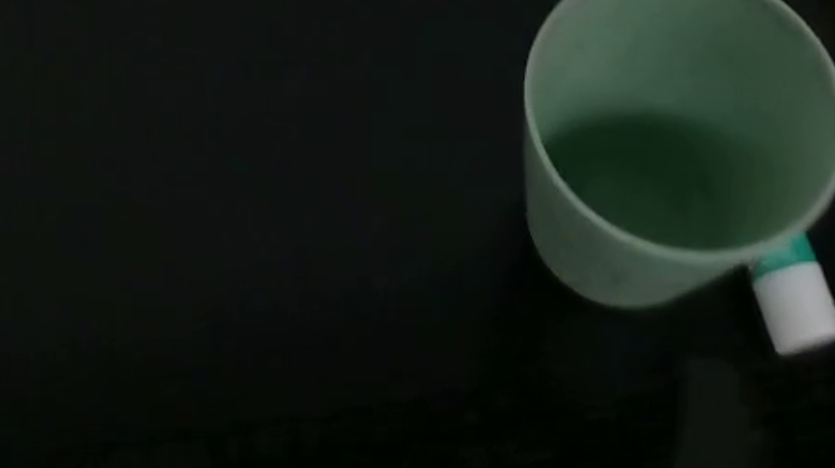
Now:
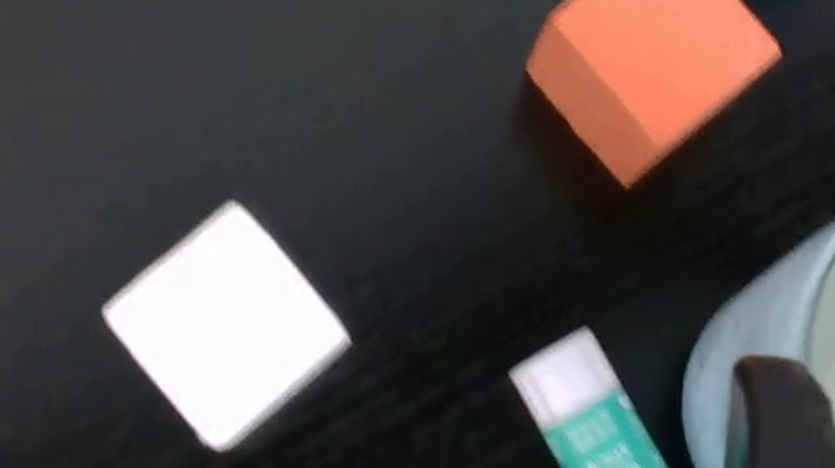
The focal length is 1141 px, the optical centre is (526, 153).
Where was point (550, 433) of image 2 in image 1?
hidden
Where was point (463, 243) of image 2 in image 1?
hidden
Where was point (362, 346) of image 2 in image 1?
hidden
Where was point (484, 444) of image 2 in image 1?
hidden
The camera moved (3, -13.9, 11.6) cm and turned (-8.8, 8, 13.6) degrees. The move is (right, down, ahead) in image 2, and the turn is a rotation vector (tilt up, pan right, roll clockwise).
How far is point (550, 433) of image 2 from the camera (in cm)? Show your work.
Match in image 1: hidden, so can't triangulate
Depth ~ 26.2 cm
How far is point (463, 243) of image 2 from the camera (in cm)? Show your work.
Match in image 1: hidden, so can't triangulate
Depth ~ 27.9 cm
